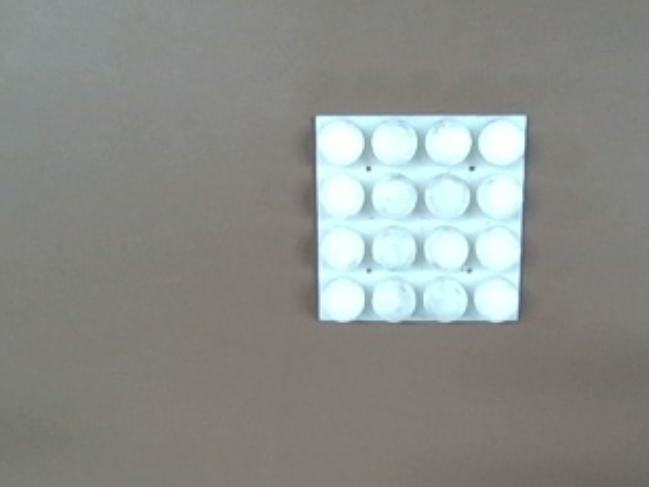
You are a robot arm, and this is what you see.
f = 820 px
What's the z-distance of the spot at (x=460, y=247) from the camera? Round it. Tell me briefly. -> 51 cm or so.
How much distance separates the camera from the spot at (x=420, y=47)? Round it. Tell me briefly. -> 51 cm or so.
Tell me the distance from the viewpoint to the spot at (x=542, y=114). Round it. Tell me briefly. -> 51 cm from the camera.
How far back from the lens is the spot at (x=395, y=224)? Round it. Tell me briefly. -> 51 cm.
Find the distance between the spot at (x=106, y=165) and the camera. Round it. Tell me briefly. -> Approximately 53 cm.
distance camera the spot at (x=298, y=230)
Round it. Tell me briefly. -> 53 cm, roughly.
The spot at (x=213, y=24) is less than 120 cm from camera, true? True or false? -> True.
